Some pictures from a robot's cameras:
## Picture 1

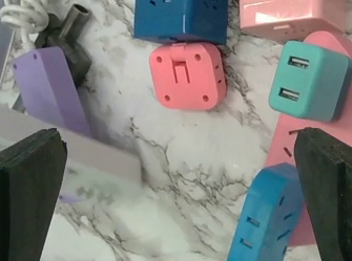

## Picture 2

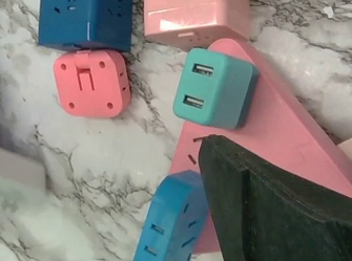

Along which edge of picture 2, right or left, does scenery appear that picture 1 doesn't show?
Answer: right
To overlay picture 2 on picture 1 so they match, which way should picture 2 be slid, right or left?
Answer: right
